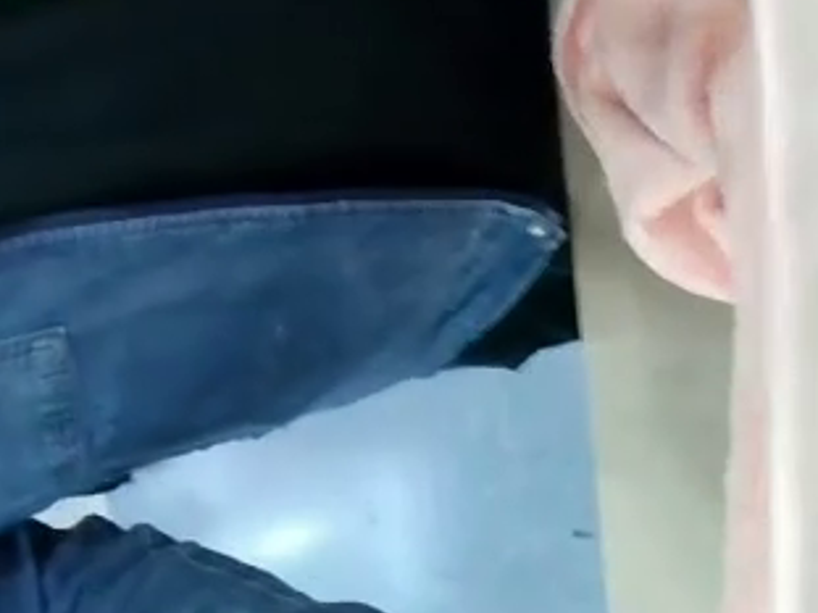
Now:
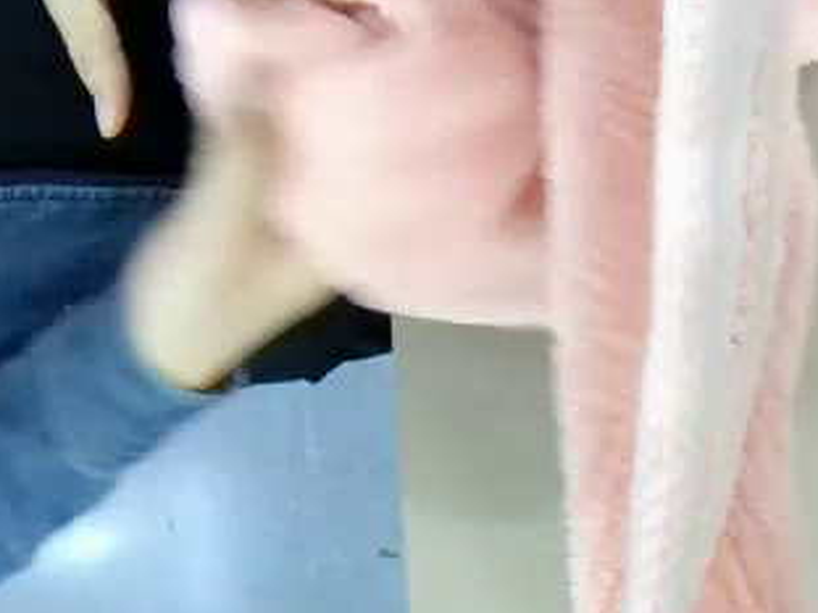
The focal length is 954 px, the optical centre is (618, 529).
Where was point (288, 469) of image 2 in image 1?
[480, 456]
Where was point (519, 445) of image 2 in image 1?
[703, 412]
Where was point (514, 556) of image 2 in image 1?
[702, 517]
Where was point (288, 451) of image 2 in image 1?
[480, 438]
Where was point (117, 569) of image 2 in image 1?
[315, 560]
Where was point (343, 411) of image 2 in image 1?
[532, 397]
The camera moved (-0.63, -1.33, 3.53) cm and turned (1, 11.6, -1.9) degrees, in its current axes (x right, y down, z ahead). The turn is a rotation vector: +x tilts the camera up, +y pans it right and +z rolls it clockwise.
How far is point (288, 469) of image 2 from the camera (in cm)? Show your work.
In image 1: (480, 456)
Lens distortion: too large to triangulate
Estimated depth ≈ 182.8 cm
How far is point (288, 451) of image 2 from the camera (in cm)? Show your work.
In image 1: (480, 438)
Lens distortion: too large to triangulate
Estimated depth ≈ 181.2 cm
